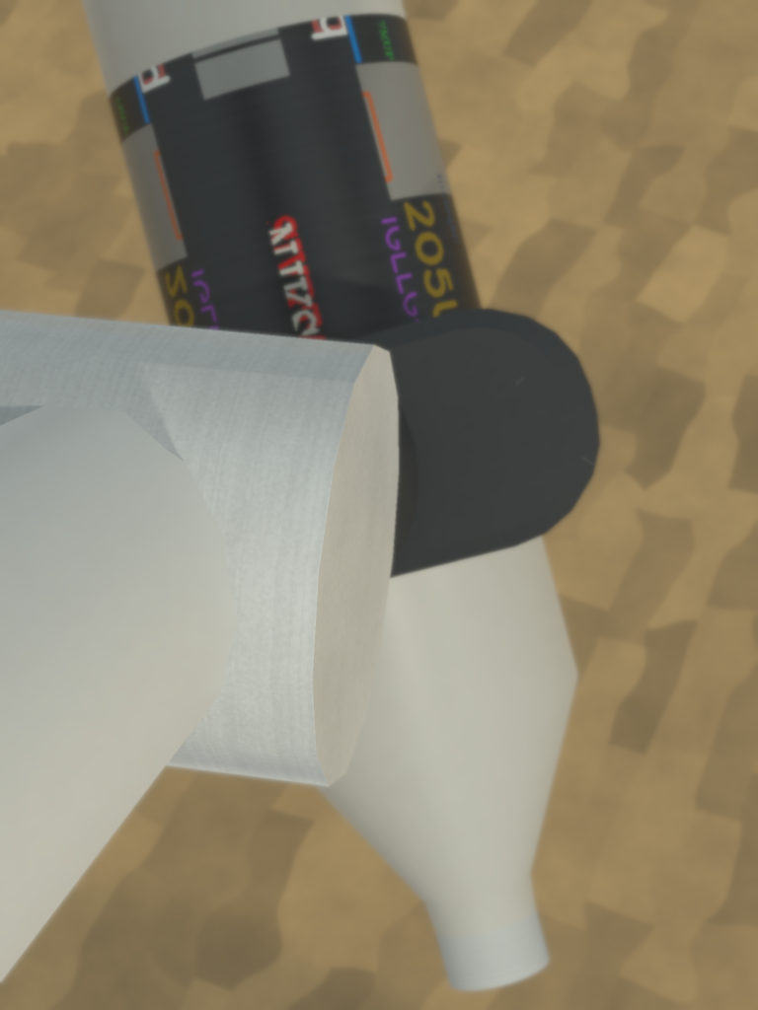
What's the camera's distance to point (x=545, y=894)? Answer in a sentence. The camera is separated from point (x=545, y=894) by 1.45 m.
Which is farther out, point (x=750, y=70) or point (x=526, y=915)? Answer in a sentence. In terms of distance to the camera, between point (x=750, y=70) and point (x=526, y=915) the larger belongs to point (x=750, y=70).
Work out how far point (x=480, y=994) is from the camera's viewpoint. Answer in a sentence. The estimated depth of point (x=480, y=994) from the camera is 1.41 m.
distance from point (x=652, y=91) to point (x=750, y=70)? Answer in a sentence. The real-world distance between point (x=652, y=91) and point (x=750, y=70) is approximately 0.10 m.
Please tell me the depth of point (x=9, y=13) as seen from the camera. Answer in a sentence. The camera's distance to point (x=9, y=13) comes out to 2.13 m.
